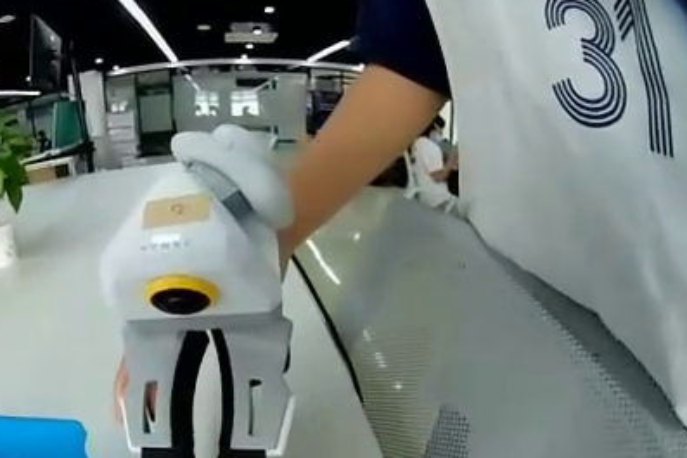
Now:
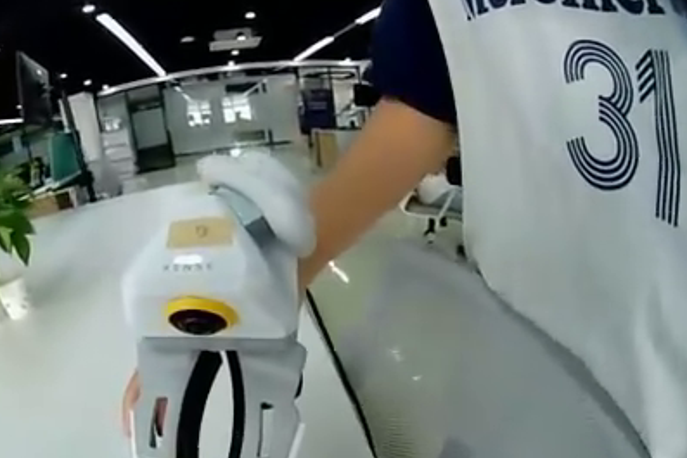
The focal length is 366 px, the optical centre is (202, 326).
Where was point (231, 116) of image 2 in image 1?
[238, 110]
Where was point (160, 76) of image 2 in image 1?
[171, 62]
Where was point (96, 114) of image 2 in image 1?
[103, 94]
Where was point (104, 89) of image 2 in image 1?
[114, 69]
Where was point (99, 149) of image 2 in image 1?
[103, 128]
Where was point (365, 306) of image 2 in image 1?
[362, 270]
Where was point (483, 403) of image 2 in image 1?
[487, 365]
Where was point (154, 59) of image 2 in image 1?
[168, 44]
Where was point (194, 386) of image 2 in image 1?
moved
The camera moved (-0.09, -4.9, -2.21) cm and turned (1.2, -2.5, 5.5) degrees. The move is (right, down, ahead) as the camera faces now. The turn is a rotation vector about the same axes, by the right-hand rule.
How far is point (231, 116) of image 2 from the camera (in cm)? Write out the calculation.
In image 1: (238, 110)
Lens distortion: too large to triangulate
Estimated depth ≈ 521.3 cm
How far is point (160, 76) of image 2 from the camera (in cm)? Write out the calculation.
In image 1: (171, 62)
Lens distortion: too large to triangulate
Estimated depth ≈ 488.7 cm
